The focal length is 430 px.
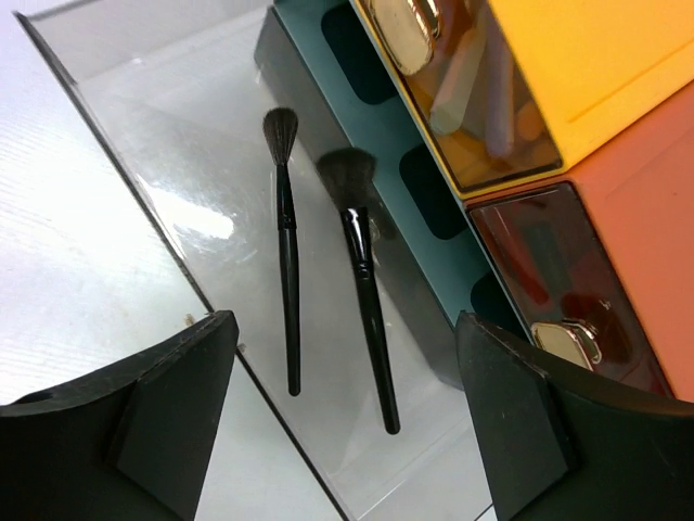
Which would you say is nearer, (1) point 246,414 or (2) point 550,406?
(2) point 550,406

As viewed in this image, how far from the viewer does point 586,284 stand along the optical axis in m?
0.186

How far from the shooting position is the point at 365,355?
1.243ft

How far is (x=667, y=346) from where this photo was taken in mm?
176

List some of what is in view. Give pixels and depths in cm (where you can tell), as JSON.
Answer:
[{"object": "slim brush", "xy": [286, 261], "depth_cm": 35.2}, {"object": "clear drawer", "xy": [162, 130]}, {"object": "fuller brush", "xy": [363, 304]}]

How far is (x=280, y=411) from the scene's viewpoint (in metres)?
0.351

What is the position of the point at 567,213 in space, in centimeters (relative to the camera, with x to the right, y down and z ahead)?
(9.1, -1.8, 17.1)

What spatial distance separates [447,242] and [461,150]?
0.112 m

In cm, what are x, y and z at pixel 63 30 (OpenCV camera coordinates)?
(-20.2, -16.4, 30.4)

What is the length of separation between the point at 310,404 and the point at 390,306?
11.0cm

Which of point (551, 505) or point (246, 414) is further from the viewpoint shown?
point (246, 414)

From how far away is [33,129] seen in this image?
296 millimetres

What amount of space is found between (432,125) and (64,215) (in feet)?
0.855

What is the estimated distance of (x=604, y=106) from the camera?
0.542 feet

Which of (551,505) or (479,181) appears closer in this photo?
(551,505)

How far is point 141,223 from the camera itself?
31.9 cm

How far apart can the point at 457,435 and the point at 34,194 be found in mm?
406

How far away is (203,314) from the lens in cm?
33.2
